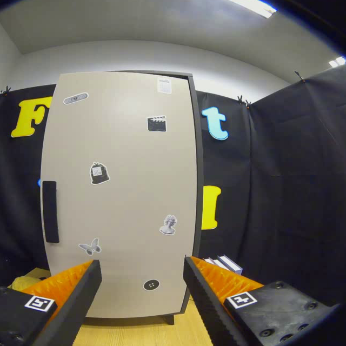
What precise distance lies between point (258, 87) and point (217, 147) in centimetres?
112.7

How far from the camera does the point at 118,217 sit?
1.093 ft

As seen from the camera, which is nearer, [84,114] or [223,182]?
[84,114]

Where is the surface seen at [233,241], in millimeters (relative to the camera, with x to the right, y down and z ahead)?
(453, 533, 1104)

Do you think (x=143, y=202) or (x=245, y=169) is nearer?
(x=143, y=202)

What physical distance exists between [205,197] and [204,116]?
2.037 ft

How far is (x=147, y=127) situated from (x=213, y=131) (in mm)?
869

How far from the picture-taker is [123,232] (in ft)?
1.091

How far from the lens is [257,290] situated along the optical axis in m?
0.071

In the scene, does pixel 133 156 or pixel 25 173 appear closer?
pixel 133 156

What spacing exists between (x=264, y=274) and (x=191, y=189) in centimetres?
97.3

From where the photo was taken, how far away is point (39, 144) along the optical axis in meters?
0.760

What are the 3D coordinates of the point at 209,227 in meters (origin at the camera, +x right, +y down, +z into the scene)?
(0.245, 0.384, 1.046)

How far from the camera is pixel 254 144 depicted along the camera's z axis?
1.225m

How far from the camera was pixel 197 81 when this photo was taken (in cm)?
125.8

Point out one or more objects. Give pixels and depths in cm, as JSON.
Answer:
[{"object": "door", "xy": [120, 201], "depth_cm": 34.0}]

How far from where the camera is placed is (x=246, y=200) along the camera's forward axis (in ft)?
3.834

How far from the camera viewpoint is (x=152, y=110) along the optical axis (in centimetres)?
39.1
